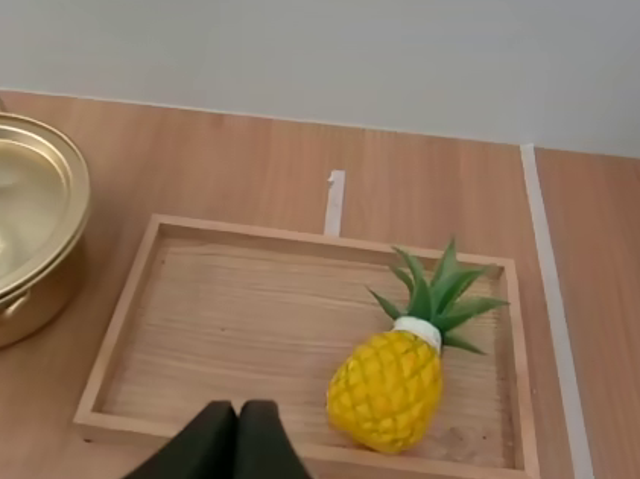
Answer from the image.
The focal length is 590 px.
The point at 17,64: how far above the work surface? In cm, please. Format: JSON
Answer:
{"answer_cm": 2.9}
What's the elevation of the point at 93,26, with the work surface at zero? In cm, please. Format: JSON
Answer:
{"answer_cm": 7.4}
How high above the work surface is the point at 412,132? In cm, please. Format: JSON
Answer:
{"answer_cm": 0.0}
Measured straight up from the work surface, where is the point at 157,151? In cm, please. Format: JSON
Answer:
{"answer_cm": 0.0}
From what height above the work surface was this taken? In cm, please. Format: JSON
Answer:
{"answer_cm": 34.8}
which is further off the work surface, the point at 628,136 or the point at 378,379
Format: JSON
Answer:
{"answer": "point at 378,379"}
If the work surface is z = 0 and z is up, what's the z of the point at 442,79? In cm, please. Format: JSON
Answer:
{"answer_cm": 5.8}
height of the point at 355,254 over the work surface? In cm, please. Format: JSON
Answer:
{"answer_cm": 1.6}
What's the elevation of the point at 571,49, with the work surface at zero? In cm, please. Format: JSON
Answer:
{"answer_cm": 9.6}
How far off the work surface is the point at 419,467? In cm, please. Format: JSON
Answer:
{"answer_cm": 2.2}
